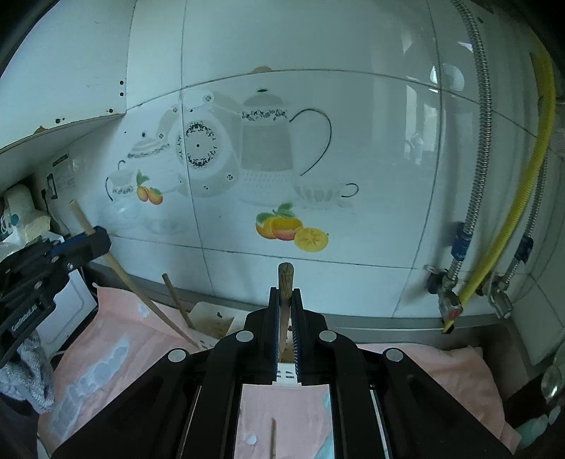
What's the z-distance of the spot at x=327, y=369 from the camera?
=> I'd say 6.8 cm.
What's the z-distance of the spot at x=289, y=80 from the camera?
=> I'd say 19.7 cm.
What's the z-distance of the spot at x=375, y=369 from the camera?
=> I'd say 6.7 cm.
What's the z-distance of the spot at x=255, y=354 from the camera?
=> I'd say 7.4 cm.
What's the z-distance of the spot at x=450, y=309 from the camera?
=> I'd say 21.5 cm.
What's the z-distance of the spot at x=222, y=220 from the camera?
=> I'd say 30.8 cm.
